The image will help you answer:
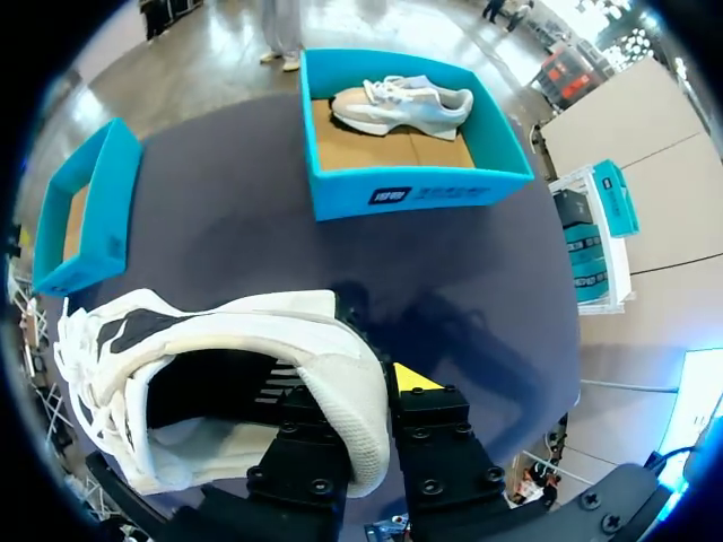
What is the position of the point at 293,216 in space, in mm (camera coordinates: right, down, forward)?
(-136, -99, 360)

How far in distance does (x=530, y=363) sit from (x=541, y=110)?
3.479 meters

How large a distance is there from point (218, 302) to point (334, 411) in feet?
1.125

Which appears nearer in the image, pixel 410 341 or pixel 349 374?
pixel 349 374

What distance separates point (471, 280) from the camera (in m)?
0.428

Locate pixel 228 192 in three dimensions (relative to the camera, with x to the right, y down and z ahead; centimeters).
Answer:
(-25.7, -14.7, 33.4)

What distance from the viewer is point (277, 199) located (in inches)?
14.00

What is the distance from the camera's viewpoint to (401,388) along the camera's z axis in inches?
3.57

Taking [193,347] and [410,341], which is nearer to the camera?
[193,347]

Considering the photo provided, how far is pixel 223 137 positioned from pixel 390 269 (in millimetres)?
425

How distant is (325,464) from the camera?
54 mm

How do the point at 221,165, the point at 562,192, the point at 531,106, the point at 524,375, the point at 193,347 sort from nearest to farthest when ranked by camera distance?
the point at 193,347 → the point at 221,165 → the point at 524,375 → the point at 562,192 → the point at 531,106

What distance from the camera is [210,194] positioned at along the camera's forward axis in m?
0.325

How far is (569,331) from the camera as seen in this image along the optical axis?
20.01 inches

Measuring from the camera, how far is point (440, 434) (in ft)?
0.220

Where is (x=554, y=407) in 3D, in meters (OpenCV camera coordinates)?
(0.509, 0.373, 0.467)

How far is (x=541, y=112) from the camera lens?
2011 mm

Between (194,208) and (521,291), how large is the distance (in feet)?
2.217

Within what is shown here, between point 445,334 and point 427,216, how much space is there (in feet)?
0.710

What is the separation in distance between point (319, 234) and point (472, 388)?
402 mm

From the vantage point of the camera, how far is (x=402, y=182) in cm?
28.8

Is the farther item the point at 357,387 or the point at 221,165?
the point at 221,165

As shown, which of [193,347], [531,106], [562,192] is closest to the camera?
[193,347]
